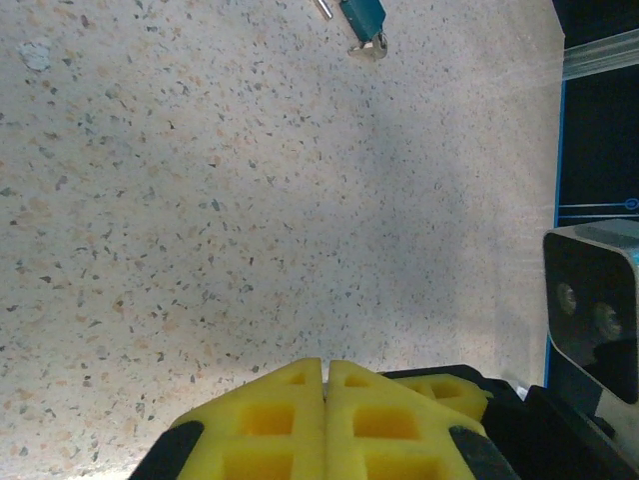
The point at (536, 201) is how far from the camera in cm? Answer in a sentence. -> I'd estimate 51.4 cm.
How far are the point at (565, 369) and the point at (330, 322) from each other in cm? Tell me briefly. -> About 55.4 cm.
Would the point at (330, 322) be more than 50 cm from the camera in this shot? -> no
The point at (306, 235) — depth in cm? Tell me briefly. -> Roughly 19.6 cm from the viewpoint.
